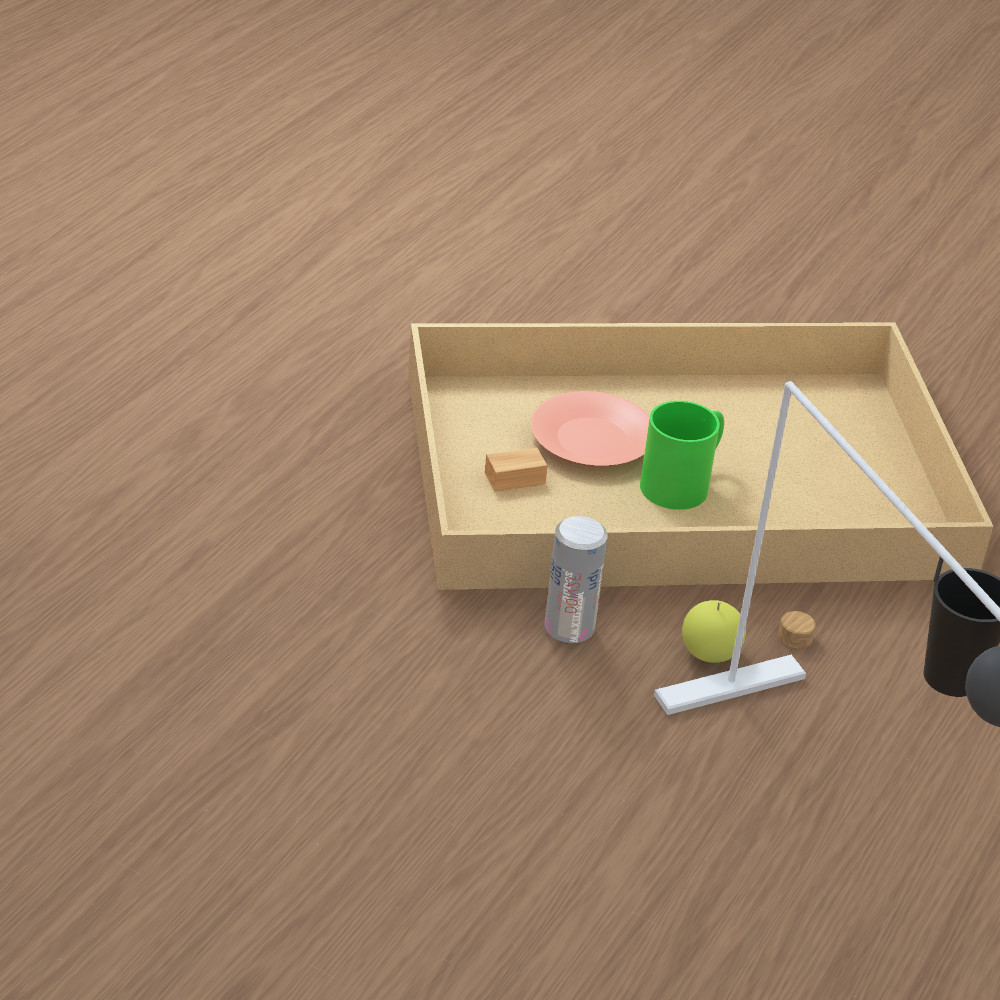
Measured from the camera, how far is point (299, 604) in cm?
213.4

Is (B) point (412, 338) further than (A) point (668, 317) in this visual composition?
No

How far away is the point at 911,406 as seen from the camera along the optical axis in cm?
243.8

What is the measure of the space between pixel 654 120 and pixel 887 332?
0.696 metres

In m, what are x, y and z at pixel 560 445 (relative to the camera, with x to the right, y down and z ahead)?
(0.071, -0.064, 2.375)

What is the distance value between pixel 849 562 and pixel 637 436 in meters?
0.316

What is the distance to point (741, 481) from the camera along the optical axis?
2.354m

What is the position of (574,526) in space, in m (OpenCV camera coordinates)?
(0.075, 0.027, 2.055)

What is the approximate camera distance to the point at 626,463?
7.760 ft

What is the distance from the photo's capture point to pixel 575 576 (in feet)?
6.742

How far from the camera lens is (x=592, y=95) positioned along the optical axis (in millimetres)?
3103

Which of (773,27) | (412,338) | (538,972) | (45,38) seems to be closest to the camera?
(538,972)

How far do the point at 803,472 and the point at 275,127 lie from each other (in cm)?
102.4

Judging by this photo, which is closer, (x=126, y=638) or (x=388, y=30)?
(x=126, y=638)

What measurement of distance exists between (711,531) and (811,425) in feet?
1.149

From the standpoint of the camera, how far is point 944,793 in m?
1.984

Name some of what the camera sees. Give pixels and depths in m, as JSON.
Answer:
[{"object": "cup", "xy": [959, 629], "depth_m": 1.662}, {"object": "can", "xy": [575, 579], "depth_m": 2.057}]

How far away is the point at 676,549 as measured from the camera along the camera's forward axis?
7.125 feet
